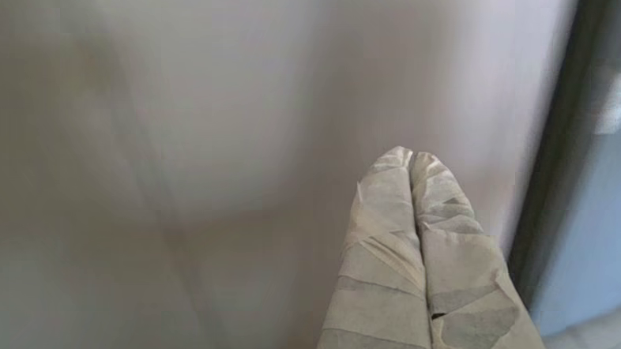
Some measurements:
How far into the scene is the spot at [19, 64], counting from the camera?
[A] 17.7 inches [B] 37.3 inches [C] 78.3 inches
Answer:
[A] 17.7 inches
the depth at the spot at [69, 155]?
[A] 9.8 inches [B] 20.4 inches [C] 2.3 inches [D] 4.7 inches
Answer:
[B] 20.4 inches
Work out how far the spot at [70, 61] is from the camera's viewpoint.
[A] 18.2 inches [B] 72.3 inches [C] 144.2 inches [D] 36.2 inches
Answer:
[A] 18.2 inches
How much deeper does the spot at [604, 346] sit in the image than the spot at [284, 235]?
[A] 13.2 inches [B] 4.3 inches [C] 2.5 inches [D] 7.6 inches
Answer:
[A] 13.2 inches
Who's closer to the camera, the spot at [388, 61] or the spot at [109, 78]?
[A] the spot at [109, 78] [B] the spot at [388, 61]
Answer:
[A] the spot at [109, 78]
